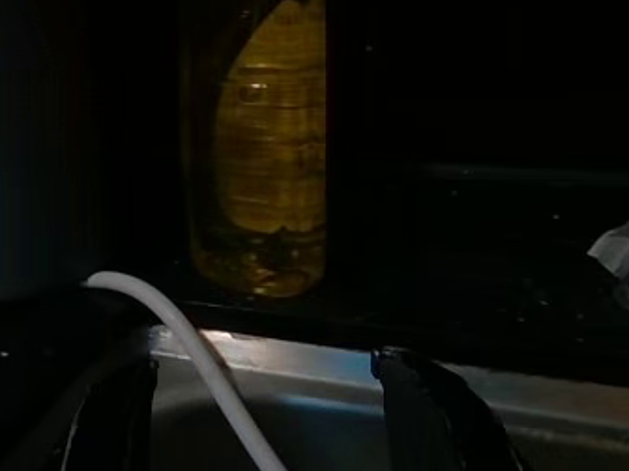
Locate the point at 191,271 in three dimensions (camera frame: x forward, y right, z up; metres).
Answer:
(0.439, -0.073, -0.021)

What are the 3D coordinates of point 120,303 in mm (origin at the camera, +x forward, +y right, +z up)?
(411, -108, -37)

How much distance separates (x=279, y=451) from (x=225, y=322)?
74mm

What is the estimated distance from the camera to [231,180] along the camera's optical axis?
16.46 inches

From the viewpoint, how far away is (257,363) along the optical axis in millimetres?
394

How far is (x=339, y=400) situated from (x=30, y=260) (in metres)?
0.18

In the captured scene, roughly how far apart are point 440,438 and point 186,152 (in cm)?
34.4

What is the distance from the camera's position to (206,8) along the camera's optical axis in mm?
382

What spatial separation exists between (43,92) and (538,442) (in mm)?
292

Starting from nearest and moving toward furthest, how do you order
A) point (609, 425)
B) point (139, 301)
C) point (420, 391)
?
point (420, 391) → point (609, 425) → point (139, 301)

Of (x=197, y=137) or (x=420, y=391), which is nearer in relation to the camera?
(x=420, y=391)

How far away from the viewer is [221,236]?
1.400ft

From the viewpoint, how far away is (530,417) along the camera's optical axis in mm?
364

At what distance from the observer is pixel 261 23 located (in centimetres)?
37.8

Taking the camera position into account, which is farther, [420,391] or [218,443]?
[218,443]

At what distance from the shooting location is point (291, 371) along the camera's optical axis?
1.279 feet

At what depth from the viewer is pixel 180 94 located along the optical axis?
40.6cm

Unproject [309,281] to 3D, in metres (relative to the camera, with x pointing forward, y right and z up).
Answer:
(0.421, -0.004, -0.025)

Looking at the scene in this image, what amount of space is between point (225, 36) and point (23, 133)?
0.376 feet

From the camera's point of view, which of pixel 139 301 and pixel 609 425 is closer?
pixel 609 425

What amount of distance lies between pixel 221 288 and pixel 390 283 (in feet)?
0.31

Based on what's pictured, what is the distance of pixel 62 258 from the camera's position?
40.5 cm

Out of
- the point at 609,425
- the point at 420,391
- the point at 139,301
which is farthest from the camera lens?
the point at 139,301
